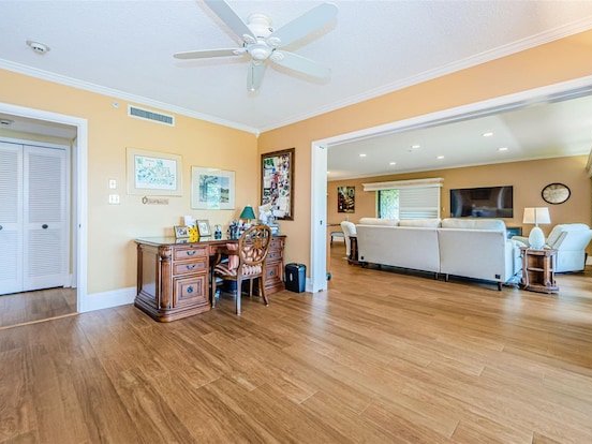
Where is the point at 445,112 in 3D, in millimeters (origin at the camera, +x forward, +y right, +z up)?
(2824, 1474, 1087)

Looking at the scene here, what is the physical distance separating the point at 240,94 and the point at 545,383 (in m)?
3.80

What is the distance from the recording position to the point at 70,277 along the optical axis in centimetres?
421

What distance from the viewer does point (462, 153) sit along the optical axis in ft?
21.8

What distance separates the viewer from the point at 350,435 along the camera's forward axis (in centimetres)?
141

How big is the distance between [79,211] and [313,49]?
9.73 feet

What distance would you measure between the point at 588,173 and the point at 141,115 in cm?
889

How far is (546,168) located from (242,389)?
8431 millimetres

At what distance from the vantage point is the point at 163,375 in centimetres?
190

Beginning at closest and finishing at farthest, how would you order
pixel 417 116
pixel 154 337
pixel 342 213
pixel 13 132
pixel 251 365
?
pixel 251 365, pixel 154 337, pixel 417 116, pixel 13 132, pixel 342 213

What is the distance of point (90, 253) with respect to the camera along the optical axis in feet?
10.3

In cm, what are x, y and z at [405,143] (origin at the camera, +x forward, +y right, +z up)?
(567, 218, 157)

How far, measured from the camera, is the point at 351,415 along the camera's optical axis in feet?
5.12

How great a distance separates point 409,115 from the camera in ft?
10.1

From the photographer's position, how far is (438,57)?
8.65 ft

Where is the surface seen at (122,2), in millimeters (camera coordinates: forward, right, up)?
(1914, -1196, 1512)

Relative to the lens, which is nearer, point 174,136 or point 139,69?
point 139,69

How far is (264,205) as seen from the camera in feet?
15.4

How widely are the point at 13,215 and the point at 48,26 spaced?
2.92 m

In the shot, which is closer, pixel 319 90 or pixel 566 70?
pixel 566 70

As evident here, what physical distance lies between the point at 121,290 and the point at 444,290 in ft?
14.4

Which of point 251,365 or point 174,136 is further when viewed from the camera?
point 174,136

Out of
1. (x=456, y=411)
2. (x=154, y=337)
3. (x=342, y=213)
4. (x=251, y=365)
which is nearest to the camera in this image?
(x=456, y=411)
